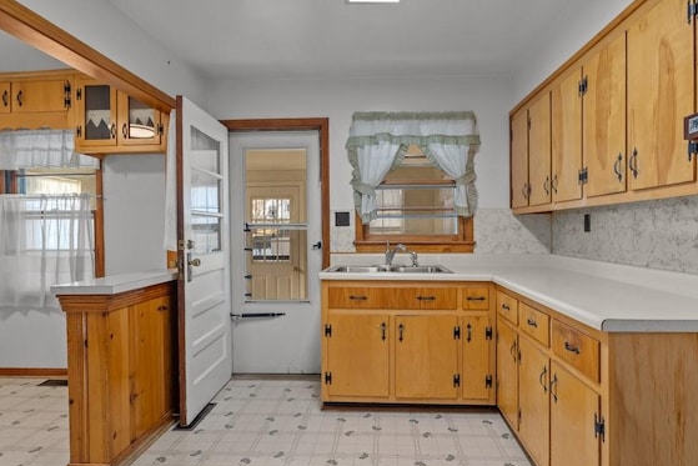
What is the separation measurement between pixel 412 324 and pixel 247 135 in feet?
6.55

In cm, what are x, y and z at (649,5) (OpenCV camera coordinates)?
(112, -85, 166)

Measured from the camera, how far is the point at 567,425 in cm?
168

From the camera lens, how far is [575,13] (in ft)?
7.53

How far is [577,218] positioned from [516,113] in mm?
884

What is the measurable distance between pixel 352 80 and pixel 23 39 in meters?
2.16

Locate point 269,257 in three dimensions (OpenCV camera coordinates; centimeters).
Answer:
(-65, 20, 369)

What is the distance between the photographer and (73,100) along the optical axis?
10.3ft

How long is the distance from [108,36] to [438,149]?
87.5 inches

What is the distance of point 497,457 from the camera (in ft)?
7.57

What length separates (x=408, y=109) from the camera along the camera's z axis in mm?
3471

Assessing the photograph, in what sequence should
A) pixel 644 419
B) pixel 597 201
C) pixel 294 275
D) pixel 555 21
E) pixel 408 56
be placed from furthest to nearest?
pixel 294 275, pixel 408 56, pixel 555 21, pixel 597 201, pixel 644 419

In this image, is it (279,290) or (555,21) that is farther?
(279,290)

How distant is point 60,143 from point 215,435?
2537 millimetres

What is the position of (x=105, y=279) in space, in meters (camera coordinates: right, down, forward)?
(-1.32, 0.25, 2.47)

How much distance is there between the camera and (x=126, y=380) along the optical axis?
2334 millimetres

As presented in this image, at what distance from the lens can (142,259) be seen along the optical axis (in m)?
3.45

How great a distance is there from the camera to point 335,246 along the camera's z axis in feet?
11.5

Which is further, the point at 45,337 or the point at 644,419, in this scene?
the point at 45,337

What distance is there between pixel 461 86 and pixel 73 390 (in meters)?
3.15

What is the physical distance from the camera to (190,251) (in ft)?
9.04

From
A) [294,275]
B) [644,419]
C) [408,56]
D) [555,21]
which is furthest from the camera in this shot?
[294,275]

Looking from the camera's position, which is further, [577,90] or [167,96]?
[167,96]
